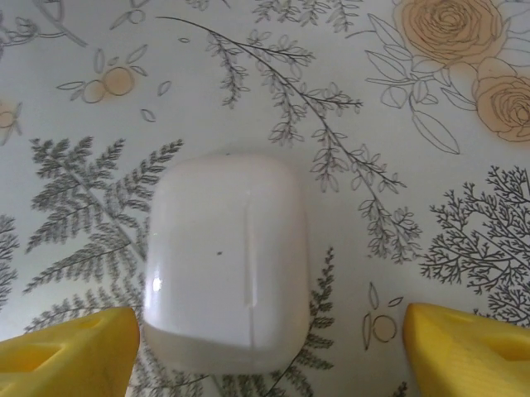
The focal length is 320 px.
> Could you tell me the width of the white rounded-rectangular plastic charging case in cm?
4.8
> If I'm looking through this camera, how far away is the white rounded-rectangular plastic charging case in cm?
9.2
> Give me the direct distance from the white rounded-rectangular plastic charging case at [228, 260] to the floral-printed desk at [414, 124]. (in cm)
7.9
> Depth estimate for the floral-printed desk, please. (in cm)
11.3
